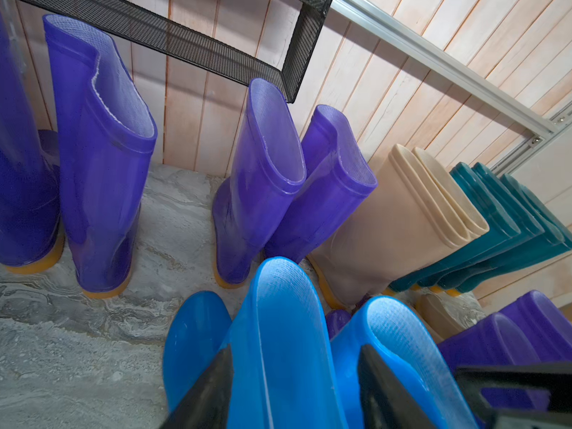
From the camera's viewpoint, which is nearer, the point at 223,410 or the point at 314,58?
the point at 223,410

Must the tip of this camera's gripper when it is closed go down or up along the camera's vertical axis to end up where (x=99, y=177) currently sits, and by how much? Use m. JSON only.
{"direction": "up", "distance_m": 0.080}

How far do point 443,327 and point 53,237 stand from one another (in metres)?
0.671

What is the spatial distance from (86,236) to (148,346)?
156 mm

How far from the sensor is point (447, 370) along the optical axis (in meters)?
0.159

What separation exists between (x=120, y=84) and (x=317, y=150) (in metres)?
0.218

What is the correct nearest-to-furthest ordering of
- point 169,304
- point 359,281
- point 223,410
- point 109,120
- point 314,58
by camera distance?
point 223,410, point 109,120, point 169,304, point 359,281, point 314,58

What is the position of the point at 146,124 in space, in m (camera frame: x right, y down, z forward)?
(-0.103, -0.063, 0.185)

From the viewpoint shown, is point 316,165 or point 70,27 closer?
point 70,27

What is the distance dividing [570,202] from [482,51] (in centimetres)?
43.2

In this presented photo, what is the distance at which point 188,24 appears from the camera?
39.1cm

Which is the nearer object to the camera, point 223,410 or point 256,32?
point 223,410

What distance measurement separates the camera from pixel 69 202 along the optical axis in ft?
0.896

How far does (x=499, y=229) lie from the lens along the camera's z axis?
0.355m

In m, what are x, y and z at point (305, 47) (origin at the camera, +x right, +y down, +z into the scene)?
(0.026, -0.203, 0.315)

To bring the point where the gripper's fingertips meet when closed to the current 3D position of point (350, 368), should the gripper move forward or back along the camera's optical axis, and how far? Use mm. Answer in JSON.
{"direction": "forward", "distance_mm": 76}

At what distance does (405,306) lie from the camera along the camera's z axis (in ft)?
0.575

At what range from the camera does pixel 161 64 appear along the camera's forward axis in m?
0.424

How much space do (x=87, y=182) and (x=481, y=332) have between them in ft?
1.218

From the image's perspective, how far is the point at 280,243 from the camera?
0.378 meters

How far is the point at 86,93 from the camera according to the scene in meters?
0.183

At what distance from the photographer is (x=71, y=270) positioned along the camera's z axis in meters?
0.345

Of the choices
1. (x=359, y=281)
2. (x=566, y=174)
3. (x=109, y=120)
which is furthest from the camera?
(x=566, y=174)

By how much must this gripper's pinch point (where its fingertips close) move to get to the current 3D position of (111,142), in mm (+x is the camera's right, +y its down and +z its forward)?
(-129, -101, 85)

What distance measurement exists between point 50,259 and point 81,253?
0.093m

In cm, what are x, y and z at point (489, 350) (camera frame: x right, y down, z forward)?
(17.6, 10.9, 19.7)

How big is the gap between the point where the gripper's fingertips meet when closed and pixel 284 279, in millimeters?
51
